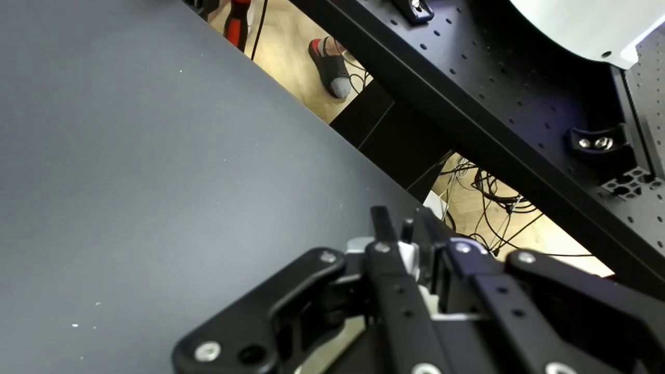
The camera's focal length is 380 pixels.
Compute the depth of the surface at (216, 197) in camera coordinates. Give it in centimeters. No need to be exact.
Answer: 25 cm
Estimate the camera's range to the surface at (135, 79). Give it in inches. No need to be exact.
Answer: 10 in
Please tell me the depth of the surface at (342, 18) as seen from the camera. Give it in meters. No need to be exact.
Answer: 0.31 m
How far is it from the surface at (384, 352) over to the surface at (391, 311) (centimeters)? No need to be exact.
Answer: 1 cm
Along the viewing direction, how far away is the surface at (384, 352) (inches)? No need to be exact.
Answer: 3 in
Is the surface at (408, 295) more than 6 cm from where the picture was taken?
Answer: Yes
